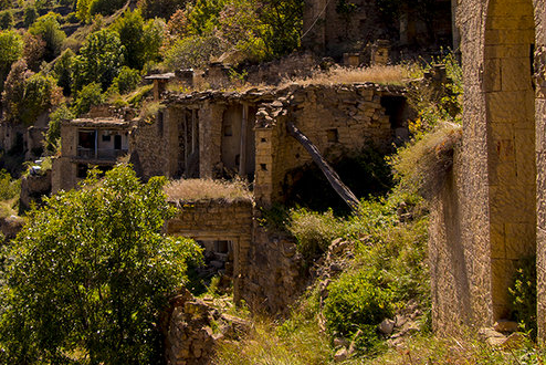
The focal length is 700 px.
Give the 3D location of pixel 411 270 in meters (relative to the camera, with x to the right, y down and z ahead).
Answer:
(2.23, 1.40, 11.93)

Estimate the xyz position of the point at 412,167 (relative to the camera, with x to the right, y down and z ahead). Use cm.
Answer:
(214, -26, 1113)

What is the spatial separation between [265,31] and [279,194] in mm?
12815

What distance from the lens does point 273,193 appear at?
15.7 meters

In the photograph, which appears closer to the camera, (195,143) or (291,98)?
(291,98)

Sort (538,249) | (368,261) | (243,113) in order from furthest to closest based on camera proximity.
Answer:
(243,113) > (368,261) > (538,249)

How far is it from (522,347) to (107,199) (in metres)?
7.68

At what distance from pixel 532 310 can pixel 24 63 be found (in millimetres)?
50660

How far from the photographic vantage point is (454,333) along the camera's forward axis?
897cm

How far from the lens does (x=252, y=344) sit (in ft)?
35.9

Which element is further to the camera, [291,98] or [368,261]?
[291,98]

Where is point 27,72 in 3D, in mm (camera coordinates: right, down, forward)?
(-18764, -8366, 51371)

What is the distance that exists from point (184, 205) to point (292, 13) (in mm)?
13384

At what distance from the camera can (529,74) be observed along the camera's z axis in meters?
8.22

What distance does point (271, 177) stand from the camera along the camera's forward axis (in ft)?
51.2

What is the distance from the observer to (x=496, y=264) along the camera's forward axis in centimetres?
819

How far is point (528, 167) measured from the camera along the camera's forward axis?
8144 mm

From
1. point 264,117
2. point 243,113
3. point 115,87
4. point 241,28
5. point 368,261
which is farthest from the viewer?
point 115,87

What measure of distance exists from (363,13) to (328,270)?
12438mm

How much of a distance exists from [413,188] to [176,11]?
40.2 meters

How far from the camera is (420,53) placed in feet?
62.3

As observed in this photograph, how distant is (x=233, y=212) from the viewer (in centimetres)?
1589

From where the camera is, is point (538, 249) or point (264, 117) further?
point (264, 117)
